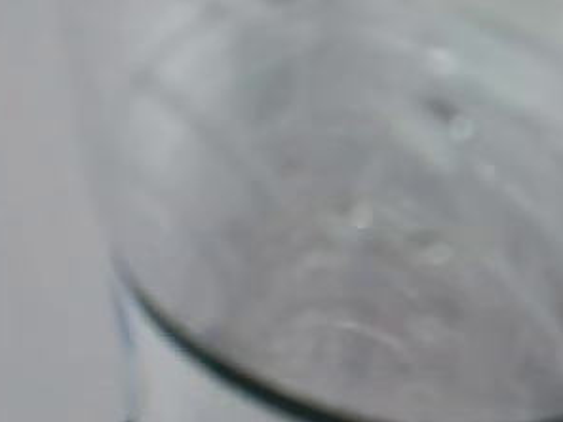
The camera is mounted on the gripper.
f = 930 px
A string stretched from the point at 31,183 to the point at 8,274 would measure 2.8 cm.
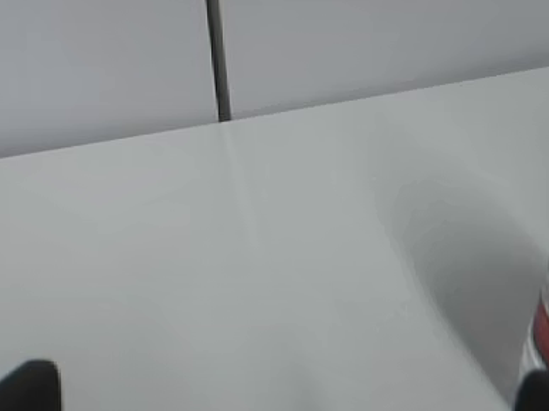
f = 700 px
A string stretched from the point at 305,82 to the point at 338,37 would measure 3.6 cm.
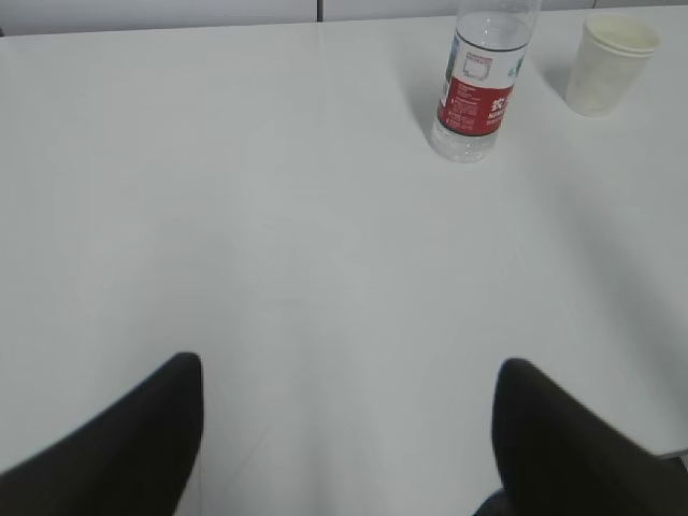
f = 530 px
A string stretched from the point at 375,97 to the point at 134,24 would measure 33.2 cm.
